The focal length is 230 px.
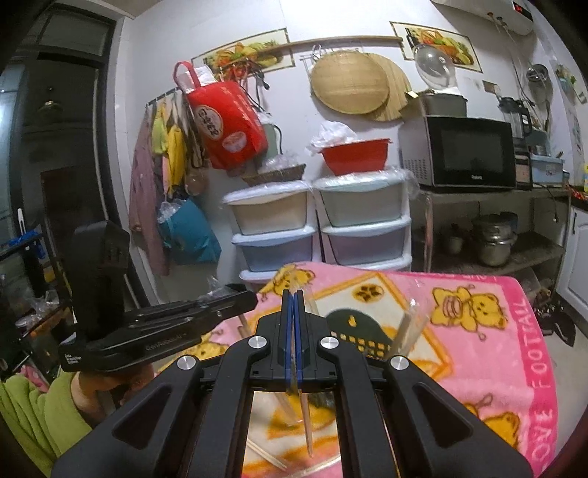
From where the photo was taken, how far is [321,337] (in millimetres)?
87

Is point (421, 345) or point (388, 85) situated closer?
point (421, 345)

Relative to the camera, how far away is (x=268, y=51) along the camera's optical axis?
2.884ft

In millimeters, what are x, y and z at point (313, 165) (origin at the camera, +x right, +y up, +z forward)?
(103, 367, 1037)

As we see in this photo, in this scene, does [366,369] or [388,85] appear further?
[388,85]

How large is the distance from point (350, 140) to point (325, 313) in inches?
27.70

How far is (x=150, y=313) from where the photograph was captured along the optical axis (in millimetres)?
173

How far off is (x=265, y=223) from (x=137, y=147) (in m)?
1.026

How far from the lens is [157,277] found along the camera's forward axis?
135.2cm

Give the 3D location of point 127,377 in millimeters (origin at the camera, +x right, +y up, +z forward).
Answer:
(-118, -97, 107)

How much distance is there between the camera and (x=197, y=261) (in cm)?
116.2

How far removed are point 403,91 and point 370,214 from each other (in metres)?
0.715

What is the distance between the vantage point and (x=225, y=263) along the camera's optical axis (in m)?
1.295

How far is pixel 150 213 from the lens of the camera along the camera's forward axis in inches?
44.05

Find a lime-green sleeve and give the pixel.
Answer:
(33,411)

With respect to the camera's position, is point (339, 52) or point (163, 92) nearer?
point (339, 52)

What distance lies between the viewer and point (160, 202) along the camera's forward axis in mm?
1117

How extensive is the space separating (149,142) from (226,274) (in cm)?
95.1
